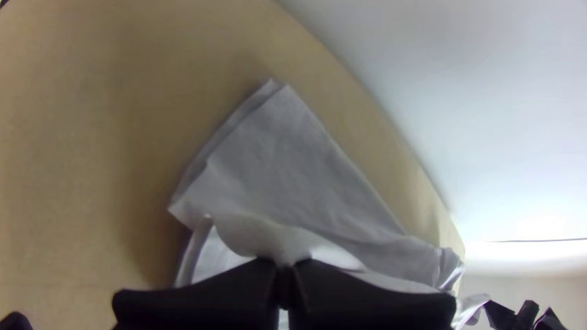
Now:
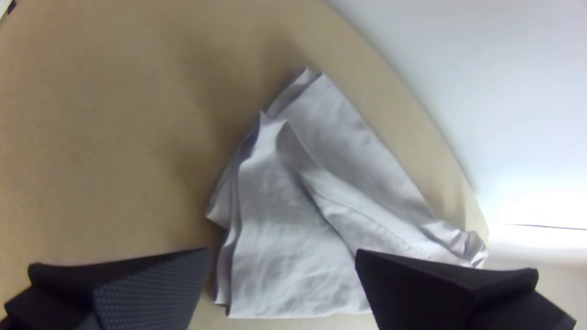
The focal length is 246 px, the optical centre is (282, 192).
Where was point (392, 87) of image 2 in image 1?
[360, 102]
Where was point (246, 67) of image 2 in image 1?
[210, 76]
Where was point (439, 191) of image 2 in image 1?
[409, 207]
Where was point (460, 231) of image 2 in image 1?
[433, 247]
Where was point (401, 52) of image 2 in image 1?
[371, 70]
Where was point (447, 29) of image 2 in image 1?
[417, 45]
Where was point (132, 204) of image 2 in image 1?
[90, 203]
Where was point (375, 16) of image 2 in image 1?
[346, 34]
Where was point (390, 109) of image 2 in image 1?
[357, 124]
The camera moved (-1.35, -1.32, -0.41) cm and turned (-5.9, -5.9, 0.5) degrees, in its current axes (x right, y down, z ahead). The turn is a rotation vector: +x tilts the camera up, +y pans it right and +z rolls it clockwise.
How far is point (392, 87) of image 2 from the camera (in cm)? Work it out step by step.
Match in image 1: (360, 102)
Lens distortion: too large to triangulate
Estimated depth ≈ 29.1 cm
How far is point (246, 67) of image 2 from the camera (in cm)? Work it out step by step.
Match in image 1: (210, 76)
Lens distortion: too large to triangulate
Estimated depth ≈ 18.4 cm
